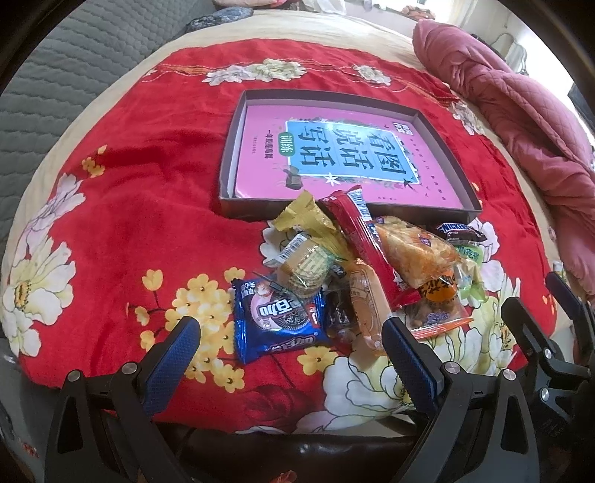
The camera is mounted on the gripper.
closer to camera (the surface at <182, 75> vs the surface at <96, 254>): the surface at <96, 254>
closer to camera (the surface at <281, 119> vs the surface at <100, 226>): the surface at <100, 226>
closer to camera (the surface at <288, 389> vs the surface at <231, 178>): the surface at <288, 389>
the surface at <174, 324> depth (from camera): 6.1 inches
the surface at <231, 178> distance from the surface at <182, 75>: 14.6 inches
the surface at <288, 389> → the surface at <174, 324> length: 3.9 inches
